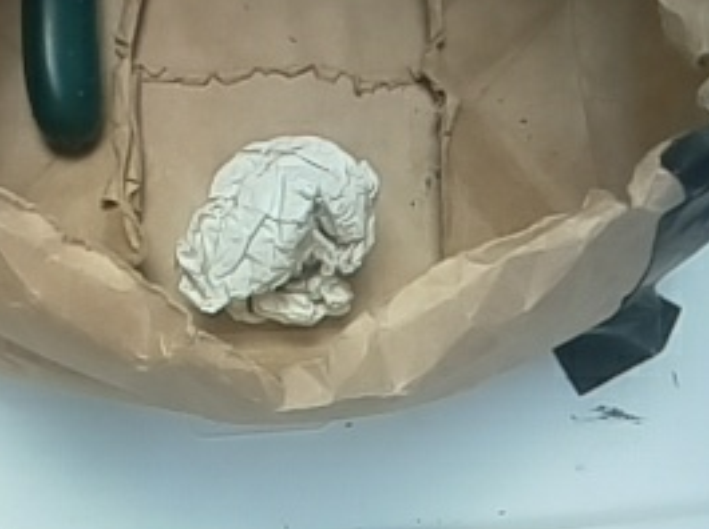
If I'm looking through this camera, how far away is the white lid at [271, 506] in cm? That's 29.3 cm.
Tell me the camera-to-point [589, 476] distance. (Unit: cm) It's roughly 32.0 cm from the lens.
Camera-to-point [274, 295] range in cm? 27.7 cm, roughly.
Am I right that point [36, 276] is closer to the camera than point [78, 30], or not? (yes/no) yes
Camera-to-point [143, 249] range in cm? About 28.9 cm from the camera.
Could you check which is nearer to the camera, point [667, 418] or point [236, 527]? Point [236, 527] is nearer.
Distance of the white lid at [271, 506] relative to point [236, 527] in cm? About 1.4 cm.
